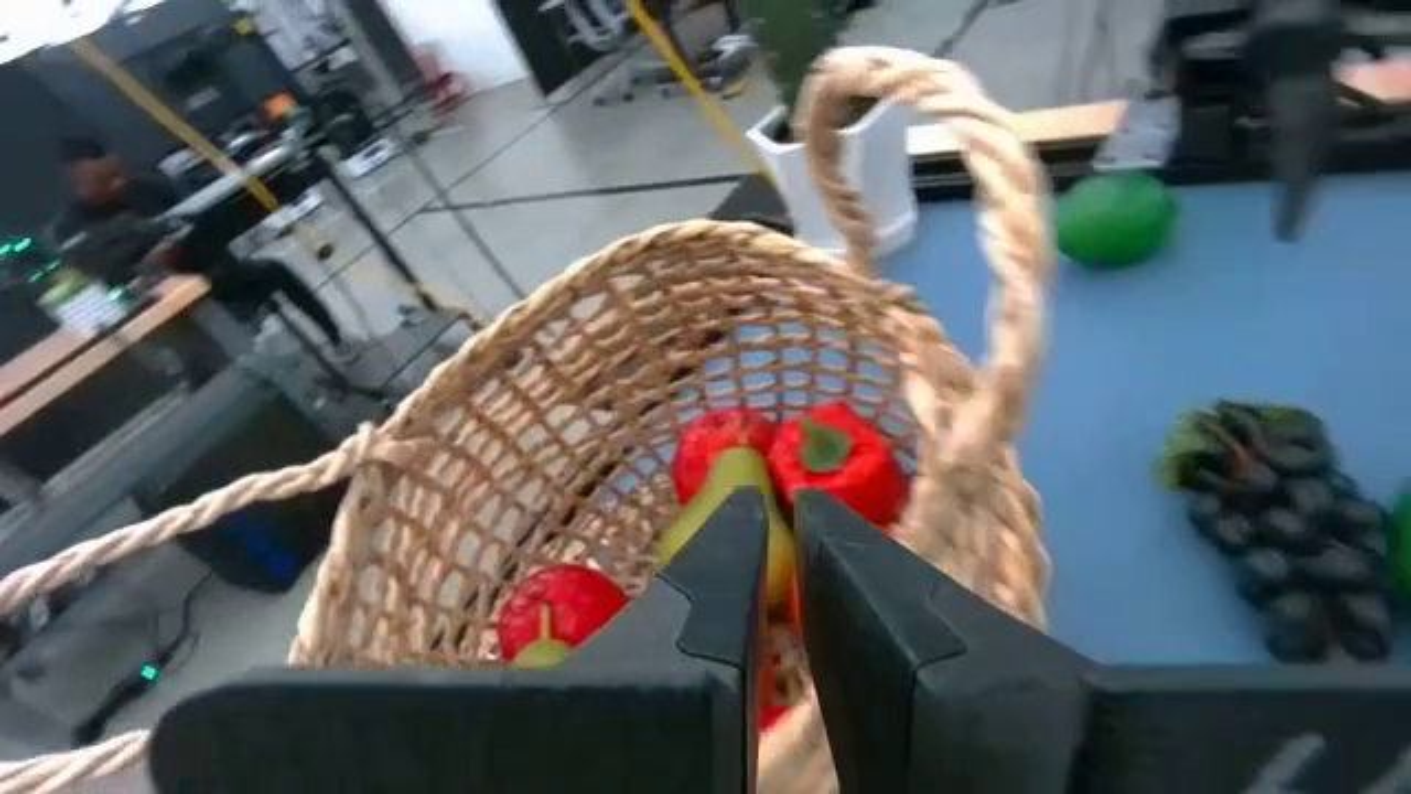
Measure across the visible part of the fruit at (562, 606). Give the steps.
Actual size ≈ 7.3 cm
Edges: (499, 618), (624, 595)
Size in the image = √((624 − 499)² + (618 − 595)²) = 127 px
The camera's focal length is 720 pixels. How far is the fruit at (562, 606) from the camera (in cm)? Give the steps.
Depth = focal length × actual size / size in the image = 720 × 7.3 / 127 = 41.4 cm
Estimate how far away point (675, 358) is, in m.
0.43
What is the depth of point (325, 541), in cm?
240.3
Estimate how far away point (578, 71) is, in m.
5.61
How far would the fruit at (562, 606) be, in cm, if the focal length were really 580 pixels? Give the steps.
Depth = focal length × actual size / size in the image = 580 × 7.3 / 127 = 33.3 cm
